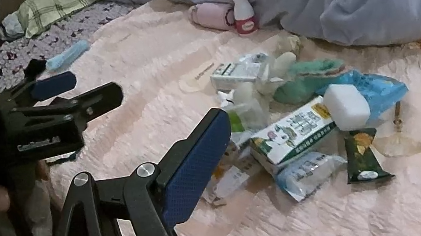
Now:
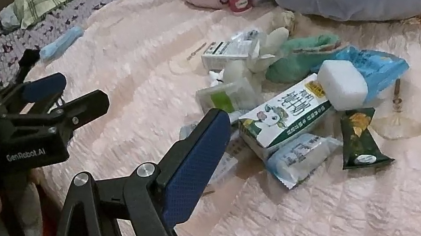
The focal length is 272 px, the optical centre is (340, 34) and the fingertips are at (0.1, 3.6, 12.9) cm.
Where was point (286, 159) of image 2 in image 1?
[295, 175]
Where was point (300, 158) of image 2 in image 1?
[308, 174]
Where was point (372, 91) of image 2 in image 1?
[374, 112]
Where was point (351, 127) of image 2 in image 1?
[355, 146]
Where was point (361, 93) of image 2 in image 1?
[364, 114]
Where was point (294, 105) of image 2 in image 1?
[301, 125]
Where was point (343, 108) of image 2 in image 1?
[347, 128]
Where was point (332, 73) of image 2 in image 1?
[336, 96]
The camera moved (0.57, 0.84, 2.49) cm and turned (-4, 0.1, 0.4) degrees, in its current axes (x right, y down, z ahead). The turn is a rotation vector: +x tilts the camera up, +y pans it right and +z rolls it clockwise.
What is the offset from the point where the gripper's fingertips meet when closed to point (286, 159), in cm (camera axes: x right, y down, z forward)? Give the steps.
In image 1: (295, 175)
Lens distortion: large, but it has little effect on this depth
Corrected for the turn = (295, 175) rotated by (4, -0.1, -0.4) degrees = (297, 152)
Shift in x = 297 − 286 = 11 px
Pixels from centre = 297 − 340 = -43 px
Depth = (focal length × move right − pixels from centre × move ahead) / shift = (272 × 0.57 − (-43) × 2.49) / 11 = (155.04 − (-107.07)) / 11 = 262.11 / 11 = 23.8 cm
Right of the camera ≈ -5.2 cm
Down from the camera ≈ 12.1 cm
Offset = (right, down, depth) − fingertips = (-5.2, 12.1, 23.8) − (0.1, 3.6, 12.9) = (-5.3, 8.5, 10.9) cm
If I closed now, would that point be between the fingertips? no
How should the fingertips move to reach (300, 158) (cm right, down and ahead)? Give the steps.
In image 1: (308, 174)
Lens distortion: too large to triangulate
Depth by eye ≈ 24.4 cm
Right of the camera ≈ -3.9 cm
Down from the camera ≈ 12.1 cm
Offset = (right, down, depth) − fingertips = (-3.9, 12.1, 24.4) − (0.1, 3.6, 12.9) = (-4.0, 8.5, 11.5) cm
If I closed now, would that point be between the fingertips? no
